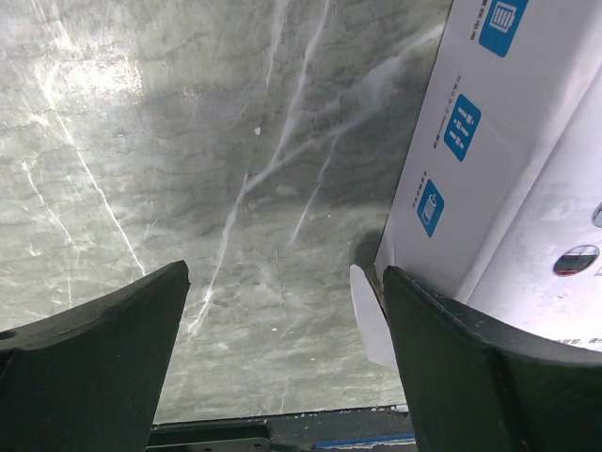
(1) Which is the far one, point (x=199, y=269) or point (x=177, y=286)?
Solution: point (x=199, y=269)
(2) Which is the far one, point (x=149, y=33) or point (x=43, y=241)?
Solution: point (x=43, y=241)
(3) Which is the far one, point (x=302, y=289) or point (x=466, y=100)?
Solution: point (x=302, y=289)
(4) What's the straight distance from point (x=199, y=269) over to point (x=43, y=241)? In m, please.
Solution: 0.068
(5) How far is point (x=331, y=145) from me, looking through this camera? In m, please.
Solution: 0.144
